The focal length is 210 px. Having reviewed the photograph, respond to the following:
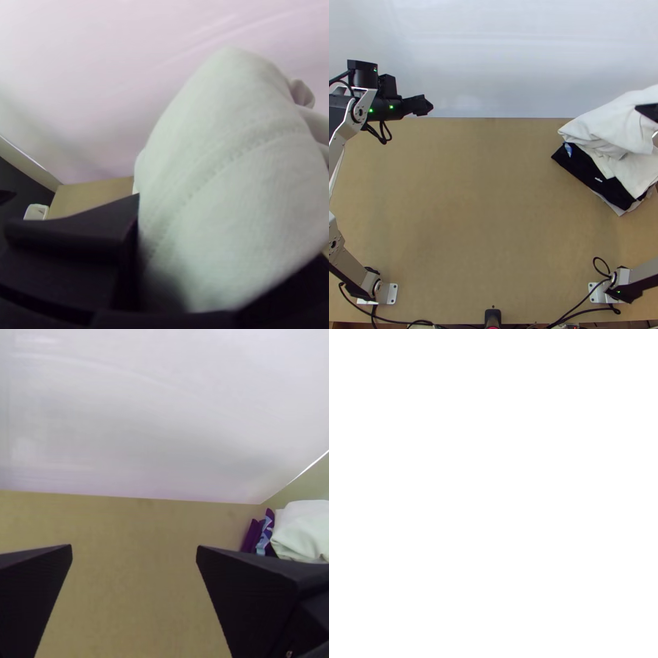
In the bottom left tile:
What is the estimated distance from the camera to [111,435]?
1.543ft

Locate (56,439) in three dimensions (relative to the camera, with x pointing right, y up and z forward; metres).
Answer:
(-0.244, 0.126, 0.425)

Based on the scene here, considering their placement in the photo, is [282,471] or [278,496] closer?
[282,471]

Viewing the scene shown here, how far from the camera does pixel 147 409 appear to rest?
0.435m

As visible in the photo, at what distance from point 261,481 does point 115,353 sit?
2.720 ft

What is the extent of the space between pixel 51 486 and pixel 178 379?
452 mm

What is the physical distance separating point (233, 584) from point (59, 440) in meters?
0.471

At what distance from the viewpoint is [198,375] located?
1.273ft

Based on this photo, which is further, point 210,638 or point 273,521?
point 273,521

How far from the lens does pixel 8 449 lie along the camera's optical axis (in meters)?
0.391

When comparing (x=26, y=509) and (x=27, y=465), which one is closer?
(x=26, y=509)

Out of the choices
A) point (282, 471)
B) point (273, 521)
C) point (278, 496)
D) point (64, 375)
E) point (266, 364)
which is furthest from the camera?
point (278, 496)

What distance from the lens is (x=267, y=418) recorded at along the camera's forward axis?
1.809 feet

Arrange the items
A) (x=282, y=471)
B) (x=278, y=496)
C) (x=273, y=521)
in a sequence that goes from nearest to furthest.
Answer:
(x=273, y=521), (x=282, y=471), (x=278, y=496)

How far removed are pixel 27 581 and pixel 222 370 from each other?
477 millimetres

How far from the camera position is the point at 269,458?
75.4cm

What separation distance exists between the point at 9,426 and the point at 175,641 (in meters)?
0.578

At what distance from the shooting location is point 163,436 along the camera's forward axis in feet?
1.712

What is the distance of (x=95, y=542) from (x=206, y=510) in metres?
0.340

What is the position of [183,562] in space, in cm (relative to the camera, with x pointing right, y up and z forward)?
(4.6, -15.8, 46.9)

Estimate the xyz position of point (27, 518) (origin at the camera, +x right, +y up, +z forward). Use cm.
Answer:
(-25.7, -4.7, 33.3)

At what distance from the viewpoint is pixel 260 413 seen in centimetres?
52.9

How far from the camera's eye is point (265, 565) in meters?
0.065
